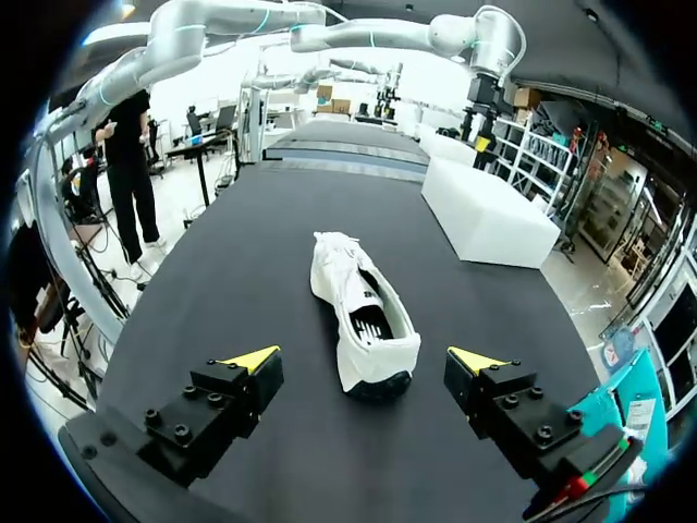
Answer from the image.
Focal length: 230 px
How far is the surface at (285, 183) from where the picture was taken? Give it in cm. Round it.
As far as I can tell, the surface at (285, 183) is 70 centimeters from the camera.
The surface at (259, 92) is how far from the camera? Give it in cm. Round it.
The surface at (259, 92) lies at roughly 133 centimeters from the camera.
the depth at the surface at (407, 363)? Give it in cm. Round it.
The depth of the surface at (407, 363) is 21 centimeters.
How far would I have to move to get from the surface at (504, 312) to the surface at (407, 363) in a straight line? Give it in cm. Round it.
Straight-line distance, the surface at (504, 312) to the surface at (407, 363): 31 centimeters.
Which would the camera see as farther away: the surface at (364, 232) or the surface at (279, 173)?
Of the surface at (364, 232) and the surface at (279, 173), the more distant from the viewpoint is the surface at (279, 173).
What's farther from the viewpoint: the surface at (390, 295) or the surface at (504, 312)?
Ranking the surface at (390, 295) and the surface at (504, 312) by depth, the farther comes out as the surface at (504, 312).
